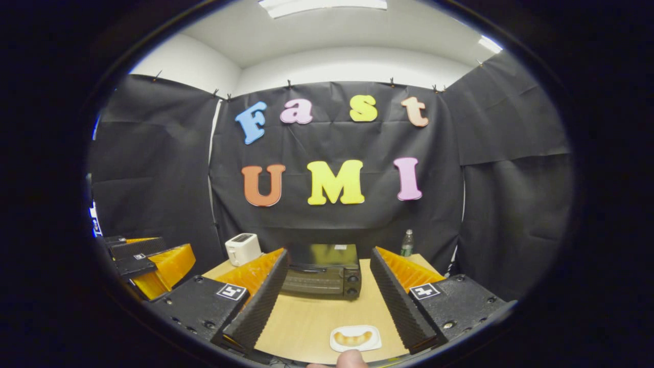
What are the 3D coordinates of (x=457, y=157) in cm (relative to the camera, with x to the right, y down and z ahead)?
(94.9, -25.4, 88.2)

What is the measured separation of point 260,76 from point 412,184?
5.857ft

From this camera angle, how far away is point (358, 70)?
3.572ft

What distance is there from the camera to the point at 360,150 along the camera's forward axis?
3.406 ft

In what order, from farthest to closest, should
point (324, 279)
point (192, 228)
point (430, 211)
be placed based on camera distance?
1. point (430, 211)
2. point (192, 228)
3. point (324, 279)

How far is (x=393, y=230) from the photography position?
37.67 inches

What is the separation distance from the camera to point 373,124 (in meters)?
1.02

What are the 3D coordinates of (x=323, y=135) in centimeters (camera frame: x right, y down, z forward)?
(-1.7, -40.3, 104.8)

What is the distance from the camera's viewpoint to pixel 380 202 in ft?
3.22

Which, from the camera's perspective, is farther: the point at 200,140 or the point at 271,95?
the point at 271,95

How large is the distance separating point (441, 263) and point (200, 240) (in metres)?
1.73

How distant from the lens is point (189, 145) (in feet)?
2.48

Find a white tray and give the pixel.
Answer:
[355, 339]

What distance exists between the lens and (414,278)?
8.2 centimetres

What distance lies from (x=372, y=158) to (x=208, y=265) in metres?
1.40

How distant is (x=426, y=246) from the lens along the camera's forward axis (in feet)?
2.99

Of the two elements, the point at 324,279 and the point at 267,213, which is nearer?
the point at 324,279

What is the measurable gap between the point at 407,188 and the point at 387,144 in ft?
1.16
